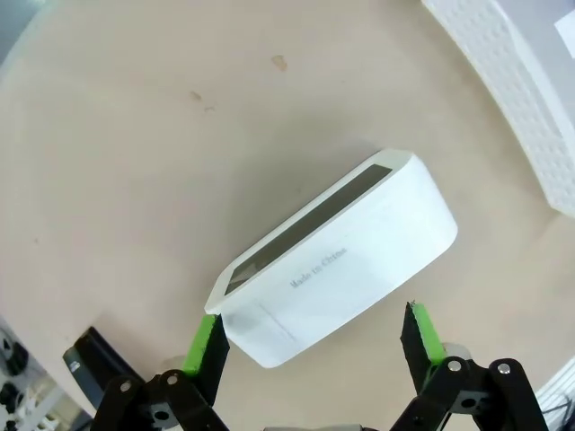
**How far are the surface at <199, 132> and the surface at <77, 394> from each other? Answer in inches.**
I'd say 11.7in.

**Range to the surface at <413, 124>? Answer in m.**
Roughly 0.200m.

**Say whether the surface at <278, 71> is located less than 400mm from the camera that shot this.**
yes

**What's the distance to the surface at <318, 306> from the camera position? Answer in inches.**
The depth is 6.0in.

